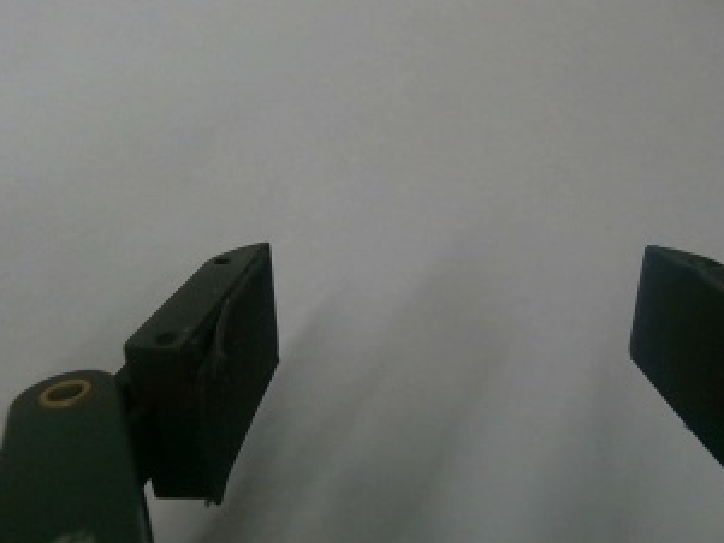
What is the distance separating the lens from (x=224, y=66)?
0.164 metres

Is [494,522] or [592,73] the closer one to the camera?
[494,522]

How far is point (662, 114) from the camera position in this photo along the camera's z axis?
7.19 inches

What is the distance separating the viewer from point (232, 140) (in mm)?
152

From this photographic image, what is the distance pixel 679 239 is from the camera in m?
0.158

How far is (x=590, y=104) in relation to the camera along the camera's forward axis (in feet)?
0.588

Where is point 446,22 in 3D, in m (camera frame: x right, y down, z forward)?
(0.031, -0.091, 0.188)

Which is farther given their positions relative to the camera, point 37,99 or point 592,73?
point 592,73

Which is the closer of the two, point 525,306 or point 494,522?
point 494,522

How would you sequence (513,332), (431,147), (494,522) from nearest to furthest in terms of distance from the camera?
1. (494,522)
2. (513,332)
3. (431,147)

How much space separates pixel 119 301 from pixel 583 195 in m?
0.135

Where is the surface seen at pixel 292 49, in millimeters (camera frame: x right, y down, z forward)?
(-22, -72, 171)

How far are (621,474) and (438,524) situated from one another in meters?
0.048

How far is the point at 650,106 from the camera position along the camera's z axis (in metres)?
0.183

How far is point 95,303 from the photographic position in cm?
12.6

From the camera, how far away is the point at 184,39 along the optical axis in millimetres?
166

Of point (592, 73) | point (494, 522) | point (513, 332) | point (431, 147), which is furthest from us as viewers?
point (592, 73)

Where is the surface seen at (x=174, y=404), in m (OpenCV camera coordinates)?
(-0.024, 0.017, 0.069)

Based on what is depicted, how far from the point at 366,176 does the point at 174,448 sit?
100mm

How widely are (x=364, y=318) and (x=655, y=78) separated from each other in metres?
0.153

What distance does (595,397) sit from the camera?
0.429 ft

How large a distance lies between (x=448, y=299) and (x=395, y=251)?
1.9 centimetres

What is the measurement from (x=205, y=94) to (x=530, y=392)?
125mm
